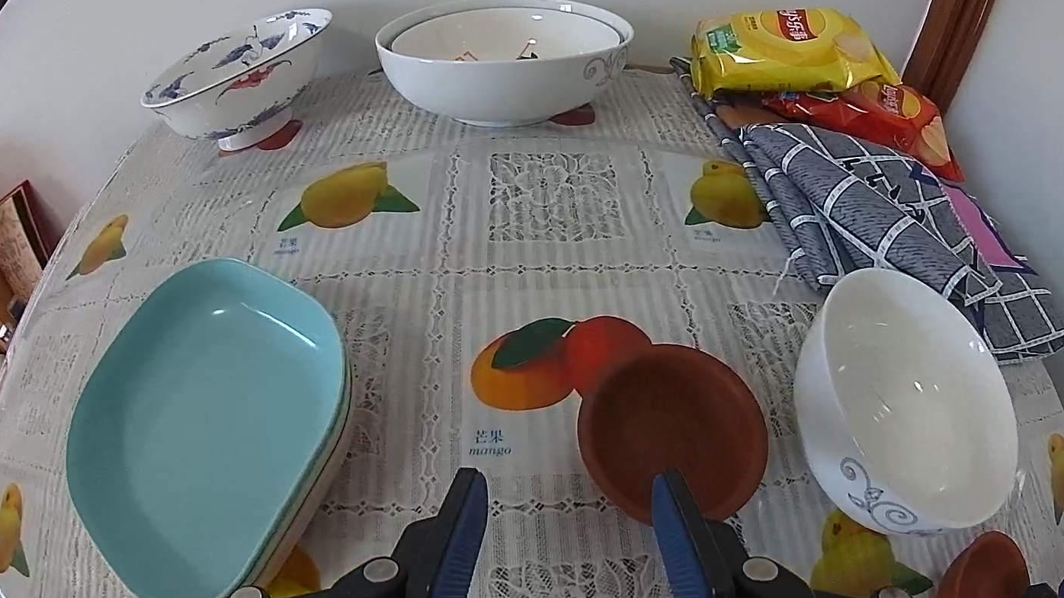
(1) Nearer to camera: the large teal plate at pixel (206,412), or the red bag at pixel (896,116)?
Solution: The large teal plate
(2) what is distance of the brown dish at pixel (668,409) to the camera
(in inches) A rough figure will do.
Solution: ~7 in
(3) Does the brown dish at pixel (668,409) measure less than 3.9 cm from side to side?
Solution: No
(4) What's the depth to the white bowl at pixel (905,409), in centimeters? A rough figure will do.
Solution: ~19 cm
